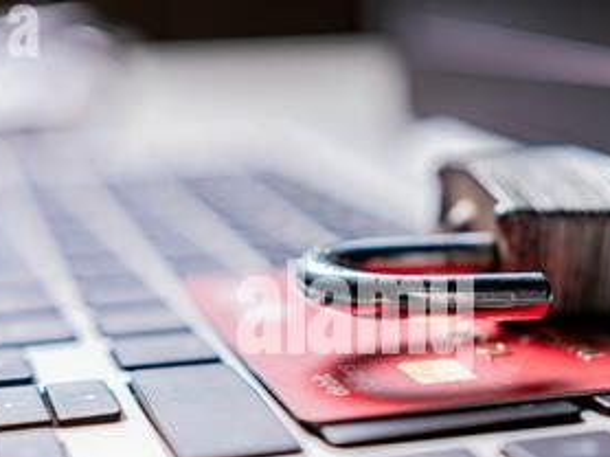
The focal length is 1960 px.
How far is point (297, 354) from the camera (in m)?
0.285
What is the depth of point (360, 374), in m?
0.276
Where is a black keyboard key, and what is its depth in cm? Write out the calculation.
Location: (450, 422)
Opposite edges: (321, 433), (578, 411)
Size in pixels = sqrt((578 - 321)^2 + (433 - 411)^2) = 258 px
True size ≈ 3.4 cm
Distance from the camera = focal length * true size / size in pixels = 1960 * 3.4 / 258 = 25.8 cm
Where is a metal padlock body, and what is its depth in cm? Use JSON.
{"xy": [565, 223], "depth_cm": 29.4}
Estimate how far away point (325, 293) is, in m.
0.269
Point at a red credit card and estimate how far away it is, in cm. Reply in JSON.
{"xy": [409, 357], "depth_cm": 28.4}
